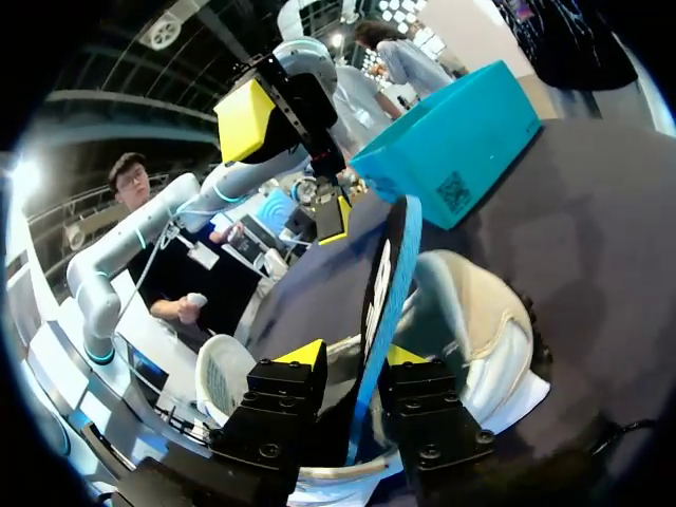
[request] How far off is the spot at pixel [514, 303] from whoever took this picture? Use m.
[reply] 0.077
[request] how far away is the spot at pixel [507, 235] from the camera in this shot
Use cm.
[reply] 20.1
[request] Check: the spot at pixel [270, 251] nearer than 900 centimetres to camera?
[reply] yes
